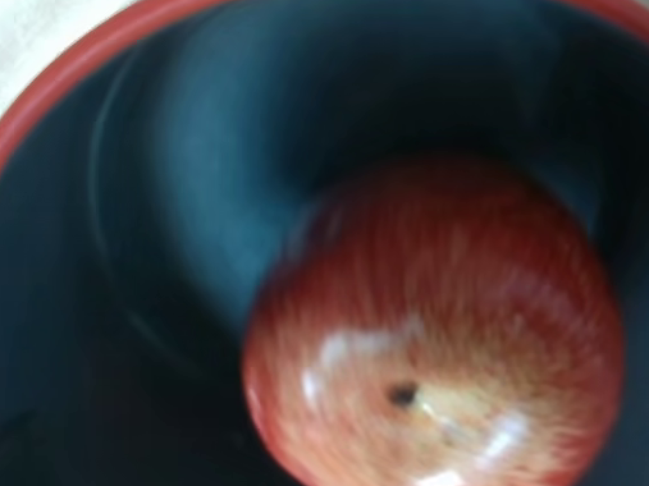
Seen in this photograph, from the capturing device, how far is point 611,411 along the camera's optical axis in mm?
154

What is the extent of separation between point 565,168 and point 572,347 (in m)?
0.06

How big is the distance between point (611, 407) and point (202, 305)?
0.11 m

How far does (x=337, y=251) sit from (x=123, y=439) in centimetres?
7.0

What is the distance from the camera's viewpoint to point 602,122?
184 millimetres

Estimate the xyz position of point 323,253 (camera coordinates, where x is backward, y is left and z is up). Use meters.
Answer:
(-0.153, 0.000, -0.002)

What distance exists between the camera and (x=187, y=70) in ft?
0.58

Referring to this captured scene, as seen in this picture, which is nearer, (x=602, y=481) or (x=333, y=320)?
(x=333, y=320)

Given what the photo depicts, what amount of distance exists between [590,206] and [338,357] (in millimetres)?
86

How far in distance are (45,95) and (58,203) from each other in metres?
0.05

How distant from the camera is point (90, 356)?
0.17m

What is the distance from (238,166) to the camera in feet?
0.64

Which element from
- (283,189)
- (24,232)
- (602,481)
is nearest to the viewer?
(24,232)

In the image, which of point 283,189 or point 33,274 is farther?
point 283,189

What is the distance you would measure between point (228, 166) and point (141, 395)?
0.06 m

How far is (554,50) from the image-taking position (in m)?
0.18

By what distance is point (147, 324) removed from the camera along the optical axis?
19.8 centimetres

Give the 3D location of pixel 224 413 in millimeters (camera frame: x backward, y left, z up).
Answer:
(-208, 27, -46)

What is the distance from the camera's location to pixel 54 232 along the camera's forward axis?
0.16 meters

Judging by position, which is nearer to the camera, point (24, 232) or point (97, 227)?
point (24, 232)

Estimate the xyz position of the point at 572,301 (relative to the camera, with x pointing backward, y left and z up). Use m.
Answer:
(-0.145, -0.047, -0.011)

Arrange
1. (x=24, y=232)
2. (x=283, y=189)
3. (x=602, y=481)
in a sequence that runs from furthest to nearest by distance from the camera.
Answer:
1. (x=283, y=189)
2. (x=602, y=481)
3. (x=24, y=232)

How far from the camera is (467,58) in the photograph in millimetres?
182
